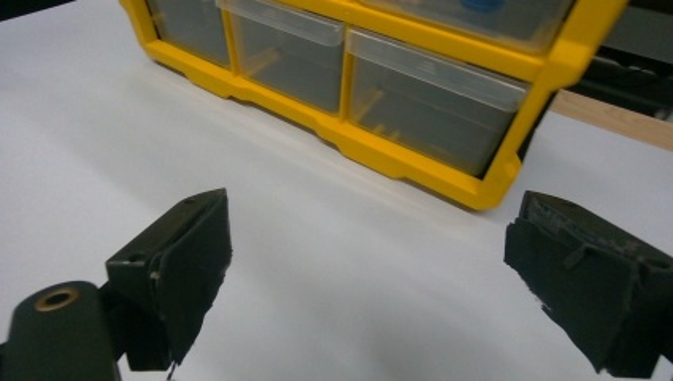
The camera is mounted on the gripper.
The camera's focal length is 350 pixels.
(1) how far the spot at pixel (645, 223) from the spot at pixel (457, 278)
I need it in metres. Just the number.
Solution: 0.168
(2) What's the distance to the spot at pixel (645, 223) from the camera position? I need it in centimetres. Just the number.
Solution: 26.7
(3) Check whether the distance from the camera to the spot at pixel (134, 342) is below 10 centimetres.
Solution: Yes.
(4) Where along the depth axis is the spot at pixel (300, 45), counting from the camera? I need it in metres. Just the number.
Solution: 0.265
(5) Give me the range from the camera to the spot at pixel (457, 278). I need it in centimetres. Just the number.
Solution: 22.8
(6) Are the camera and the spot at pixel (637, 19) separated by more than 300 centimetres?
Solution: No.
